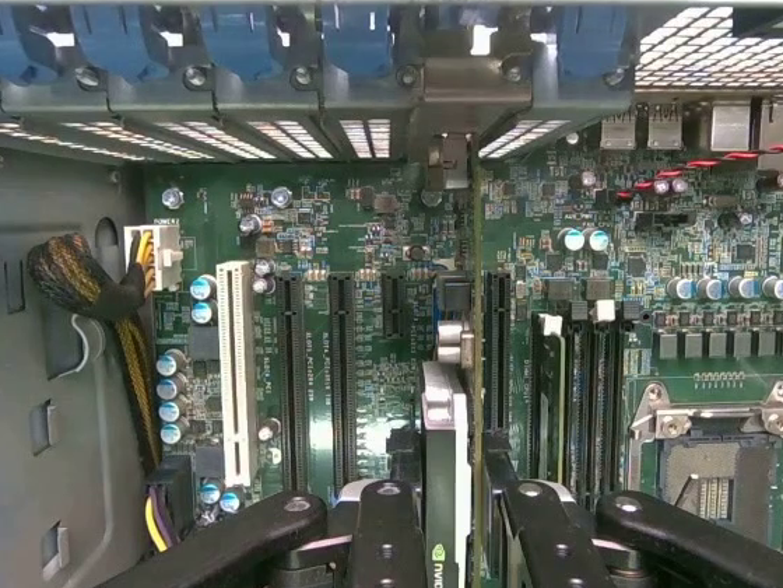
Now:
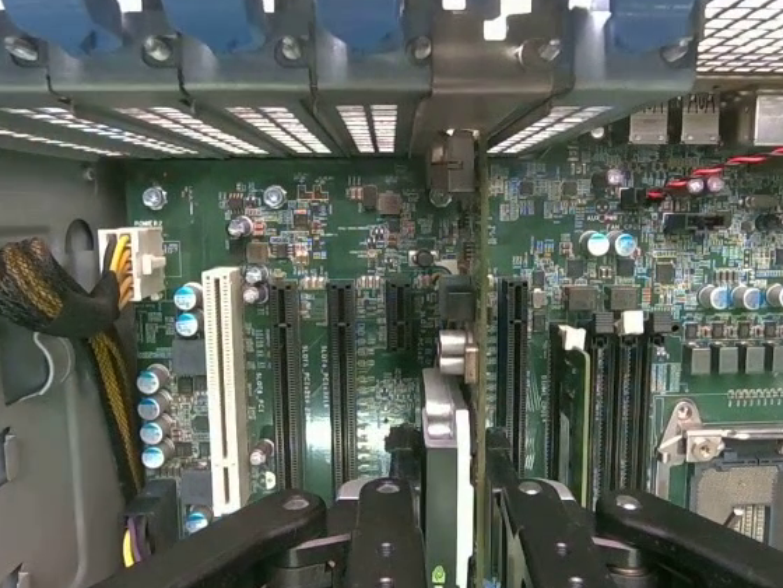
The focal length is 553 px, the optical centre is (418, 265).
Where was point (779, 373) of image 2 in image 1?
[740, 357]
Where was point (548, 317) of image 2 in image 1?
[530, 306]
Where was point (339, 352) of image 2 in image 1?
[339, 337]
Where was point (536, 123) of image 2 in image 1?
[509, 133]
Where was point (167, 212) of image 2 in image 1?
[183, 211]
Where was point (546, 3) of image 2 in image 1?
[512, 34]
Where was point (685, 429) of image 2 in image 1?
[655, 409]
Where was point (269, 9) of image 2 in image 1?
[286, 44]
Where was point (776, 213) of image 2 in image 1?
[736, 212]
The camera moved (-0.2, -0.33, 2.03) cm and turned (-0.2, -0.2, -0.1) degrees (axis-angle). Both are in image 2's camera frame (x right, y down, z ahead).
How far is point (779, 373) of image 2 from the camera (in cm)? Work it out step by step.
Match in image 1: (740, 357)
Lens distortion: small
Without the rotation = (740, 357) rotated by (0.2, 0.2, 0.1) degrees = (742, 356)
Parallax in x = 742 − 779 = -37 px
Pixels from centre = 742 − 418 = 324 px
Depth = (focal length × move right − pixels from centre × move ahead) / parallax = (553 × (-0.2) − 324 × 2.03) / (-37) = (-110.6 − 657.72) / (-37) = -768.32 / (-37) = 20.8 cm
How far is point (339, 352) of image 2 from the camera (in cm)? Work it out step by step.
Match in image 1: (339, 337)
Lens distortion: small
Without the rotation = (339, 337) rotated by (0.2, 0.2, 0.1) degrees = (341, 335)
Parallax in y = 335 − 352 = -17 px
Pixels from centre = 335 − 265 = 70 px
Depth = (focal length × move down − pixels from centre × move ahead) / parallax = (553 × (-0.33) − 70 × 2.03) / (-17) = (-182.49 − 142.1) / (-17) = -324.59 / (-17) = 19.1 cm
